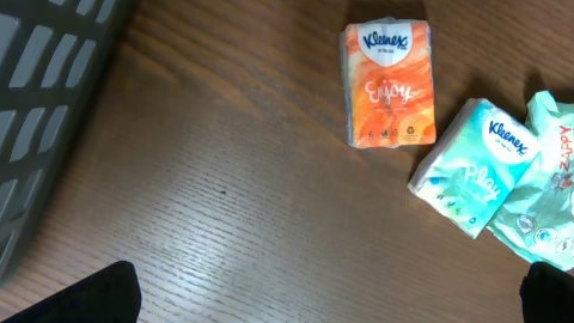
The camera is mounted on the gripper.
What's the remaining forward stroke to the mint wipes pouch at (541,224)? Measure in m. Roughly 0.130 m.
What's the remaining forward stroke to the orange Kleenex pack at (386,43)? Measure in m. Roughly 0.163 m.
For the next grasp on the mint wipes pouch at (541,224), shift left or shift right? Should be right.
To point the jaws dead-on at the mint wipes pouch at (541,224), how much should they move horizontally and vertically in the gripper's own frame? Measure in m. The sideways and vertical offset from the gripper's axis to the mint wipes pouch at (541,224) is 0.138 m to the right and 0.080 m down.
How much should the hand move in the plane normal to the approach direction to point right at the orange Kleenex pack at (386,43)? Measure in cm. The gripper should go 3.6 cm to the right and 2.7 cm up.
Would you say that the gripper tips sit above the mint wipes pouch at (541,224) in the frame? No.
